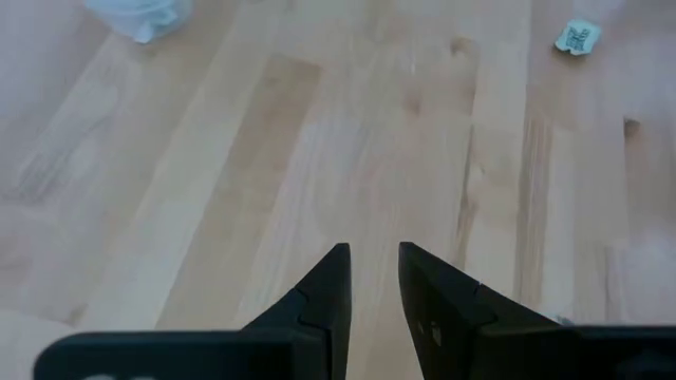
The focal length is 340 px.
Distance, pixel (181, 225) to pixel (525, 22) (m)? Number only.
=> 0.380
Distance, pixel (583, 22) to pixel (356, 179) (m)? Number only.
=> 0.304
Distance, pixel (232, 129) to pixel (657, 75) (m)? Number only.
=> 0.416
Depth reading at pixel (525, 22) (m)? Number only.
=> 0.349
